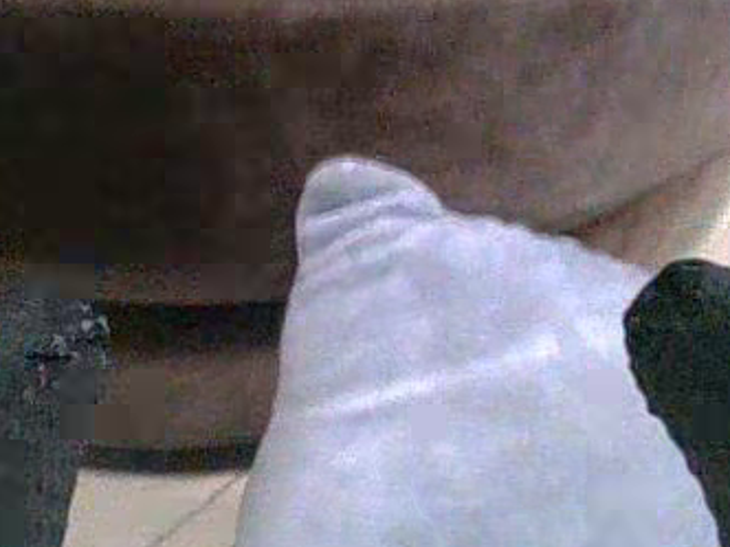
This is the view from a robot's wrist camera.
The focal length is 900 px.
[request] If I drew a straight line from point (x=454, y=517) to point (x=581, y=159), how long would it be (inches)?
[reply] Roughly 6.6 inches
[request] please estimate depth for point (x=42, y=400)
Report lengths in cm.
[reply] Roughly 8.3 centimetres
